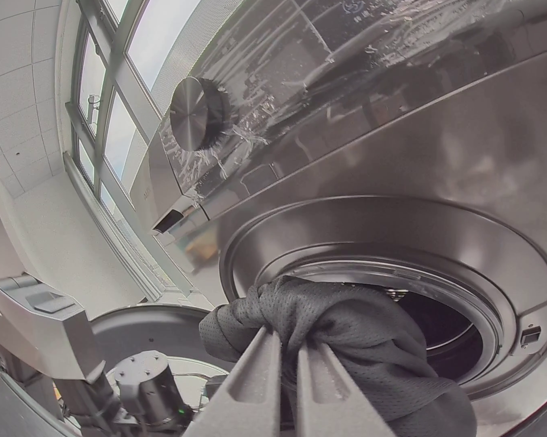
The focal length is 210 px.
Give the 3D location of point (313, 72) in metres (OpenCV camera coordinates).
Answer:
(0.021, -0.078, 0.097)

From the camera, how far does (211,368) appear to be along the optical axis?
1.020ft

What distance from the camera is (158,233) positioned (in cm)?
34.1

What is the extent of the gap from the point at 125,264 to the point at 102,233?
601 mm

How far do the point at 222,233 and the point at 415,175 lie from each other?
19.4 centimetres

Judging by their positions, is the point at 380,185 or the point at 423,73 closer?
the point at 423,73

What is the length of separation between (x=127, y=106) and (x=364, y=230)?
4.902 feet

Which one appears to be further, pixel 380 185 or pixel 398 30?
pixel 380 185

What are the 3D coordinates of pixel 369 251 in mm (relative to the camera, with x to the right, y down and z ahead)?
(79, 28, 163)

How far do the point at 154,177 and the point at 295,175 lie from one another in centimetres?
19.7

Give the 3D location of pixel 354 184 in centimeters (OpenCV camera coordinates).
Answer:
(5.3, -2.2, 13.0)

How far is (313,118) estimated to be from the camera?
0.382 feet

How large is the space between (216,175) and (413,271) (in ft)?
0.61

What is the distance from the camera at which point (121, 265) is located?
2.78m

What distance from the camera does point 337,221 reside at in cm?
16.2

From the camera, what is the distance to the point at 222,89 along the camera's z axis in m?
0.14

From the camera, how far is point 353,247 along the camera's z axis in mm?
169

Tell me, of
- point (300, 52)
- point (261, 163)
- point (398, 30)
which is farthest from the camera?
point (261, 163)

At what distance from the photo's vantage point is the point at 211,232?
0.24 m

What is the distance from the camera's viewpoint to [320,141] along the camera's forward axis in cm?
12.4

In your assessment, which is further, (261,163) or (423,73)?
(261,163)

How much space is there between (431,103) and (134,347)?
1.494 feet

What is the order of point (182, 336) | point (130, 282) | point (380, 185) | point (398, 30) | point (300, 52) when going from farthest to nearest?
1. point (130, 282)
2. point (182, 336)
3. point (380, 185)
4. point (300, 52)
5. point (398, 30)
